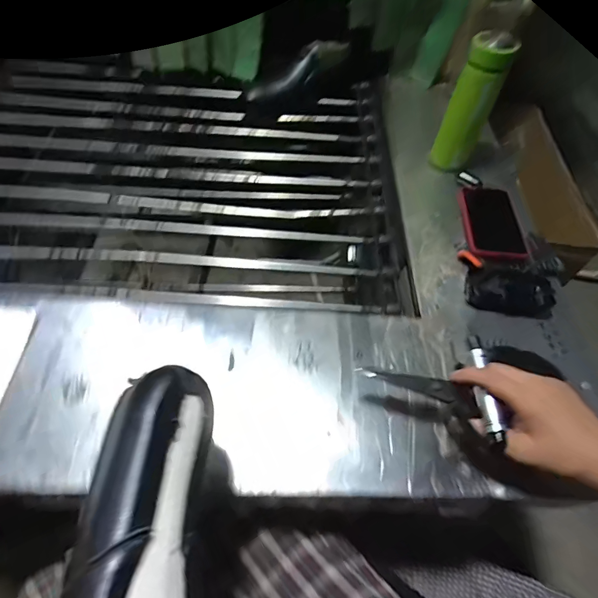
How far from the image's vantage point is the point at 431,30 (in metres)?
0.726

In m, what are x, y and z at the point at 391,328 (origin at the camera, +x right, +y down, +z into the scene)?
(0.115, 0.037, 0.499)

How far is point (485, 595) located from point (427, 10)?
0.917 meters

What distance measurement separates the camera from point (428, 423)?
0.438 metres

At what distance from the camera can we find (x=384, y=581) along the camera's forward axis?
446 millimetres

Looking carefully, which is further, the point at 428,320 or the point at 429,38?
the point at 429,38

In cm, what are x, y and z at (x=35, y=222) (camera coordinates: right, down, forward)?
(-40.2, -11.7, 61.3)

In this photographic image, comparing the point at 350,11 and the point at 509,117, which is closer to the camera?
the point at 350,11

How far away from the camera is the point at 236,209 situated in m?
0.680

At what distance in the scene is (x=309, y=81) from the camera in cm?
78.5

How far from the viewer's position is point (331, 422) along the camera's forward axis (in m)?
0.433

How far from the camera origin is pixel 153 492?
10.15 inches

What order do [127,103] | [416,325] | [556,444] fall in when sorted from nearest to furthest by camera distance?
[556,444], [416,325], [127,103]

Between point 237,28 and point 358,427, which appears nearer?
point 358,427

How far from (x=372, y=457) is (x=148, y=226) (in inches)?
18.35

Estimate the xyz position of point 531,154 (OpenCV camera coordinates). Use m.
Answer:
(0.535, -0.333, 0.923)

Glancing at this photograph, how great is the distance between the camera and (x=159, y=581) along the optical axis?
9.35 inches

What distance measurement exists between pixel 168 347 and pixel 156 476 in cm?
21.9

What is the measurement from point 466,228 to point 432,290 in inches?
4.66

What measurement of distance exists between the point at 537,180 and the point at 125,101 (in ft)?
2.986

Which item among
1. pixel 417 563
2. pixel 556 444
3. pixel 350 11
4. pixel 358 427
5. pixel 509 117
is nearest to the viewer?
pixel 556 444

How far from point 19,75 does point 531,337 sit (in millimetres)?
1047

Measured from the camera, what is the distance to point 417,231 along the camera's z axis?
599mm
